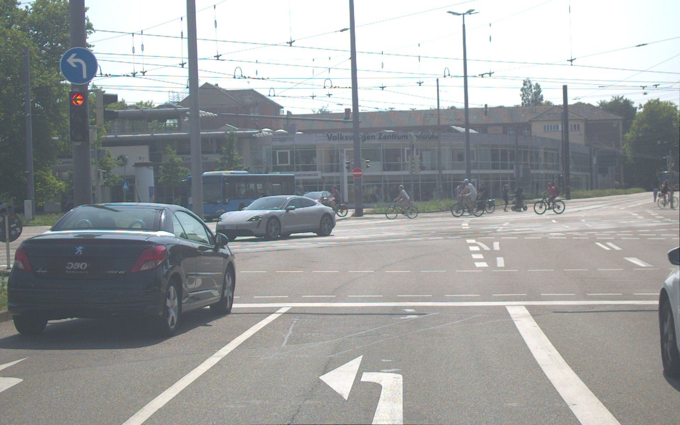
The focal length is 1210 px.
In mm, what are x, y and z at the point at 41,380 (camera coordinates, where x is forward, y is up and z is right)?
(9807, -1387, -2389)

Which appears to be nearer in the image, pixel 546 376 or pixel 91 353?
pixel 546 376

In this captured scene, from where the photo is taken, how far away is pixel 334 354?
1138cm

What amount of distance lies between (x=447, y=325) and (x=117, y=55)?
8.50 meters

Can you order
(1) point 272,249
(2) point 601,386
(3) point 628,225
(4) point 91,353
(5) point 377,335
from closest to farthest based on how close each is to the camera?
(2) point 601,386, (4) point 91,353, (5) point 377,335, (1) point 272,249, (3) point 628,225

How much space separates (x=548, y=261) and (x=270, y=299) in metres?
10.5

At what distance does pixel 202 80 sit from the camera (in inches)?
1057

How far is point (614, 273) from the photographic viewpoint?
74.7 feet

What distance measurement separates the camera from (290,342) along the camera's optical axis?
12.3 metres

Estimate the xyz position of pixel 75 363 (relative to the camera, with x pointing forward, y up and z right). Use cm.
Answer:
(1067, -136, -231)

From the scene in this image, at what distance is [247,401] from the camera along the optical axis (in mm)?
8858

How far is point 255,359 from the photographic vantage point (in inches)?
436

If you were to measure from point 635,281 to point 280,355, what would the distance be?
36.2 ft

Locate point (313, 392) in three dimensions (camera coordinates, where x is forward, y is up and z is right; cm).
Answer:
(922, -139, -18)

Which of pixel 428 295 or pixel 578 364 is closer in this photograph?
pixel 578 364

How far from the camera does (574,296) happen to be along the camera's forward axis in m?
17.8

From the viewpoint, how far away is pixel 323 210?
132 feet

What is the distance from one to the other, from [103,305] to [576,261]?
1595 centimetres

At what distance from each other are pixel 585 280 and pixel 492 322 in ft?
23.2

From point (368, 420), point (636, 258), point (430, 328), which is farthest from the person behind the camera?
point (636, 258)

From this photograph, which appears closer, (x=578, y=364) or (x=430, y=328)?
(x=578, y=364)

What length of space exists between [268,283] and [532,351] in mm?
9210

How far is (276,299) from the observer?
679 inches
